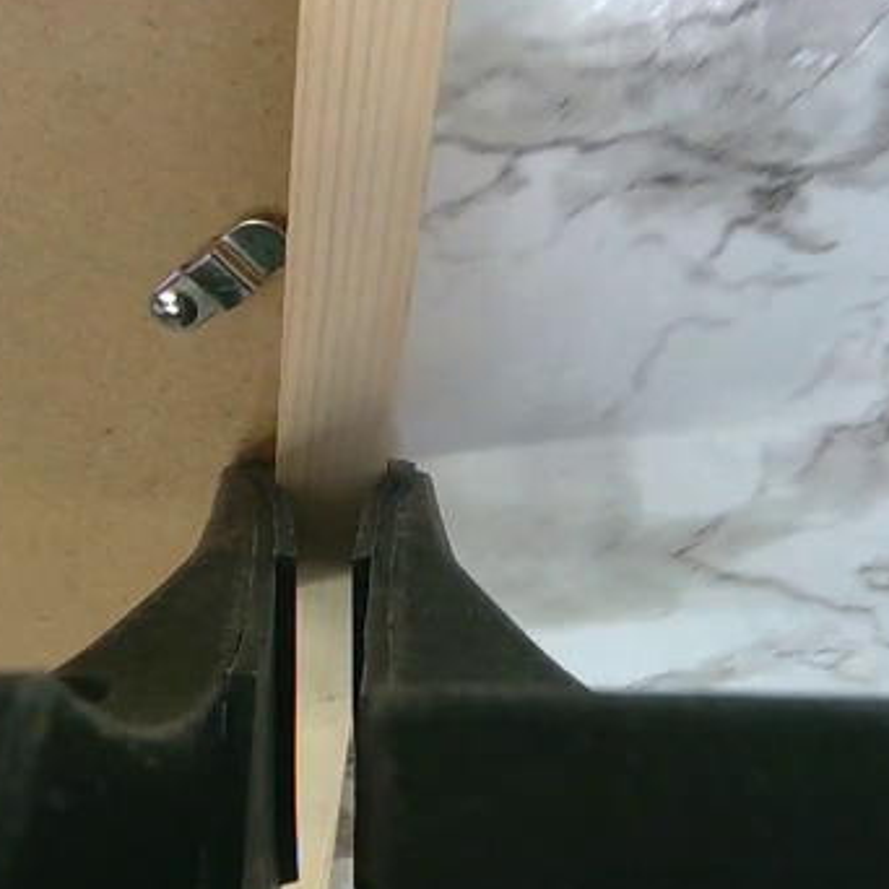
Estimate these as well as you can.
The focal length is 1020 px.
The off-center distance of the small metal clip at (248, 253) from the gripper centerline is 1.1 cm left.
Depth-wise, along the approach, the small metal clip at (248, 253) lies in front of the fingers by 1.6 cm.
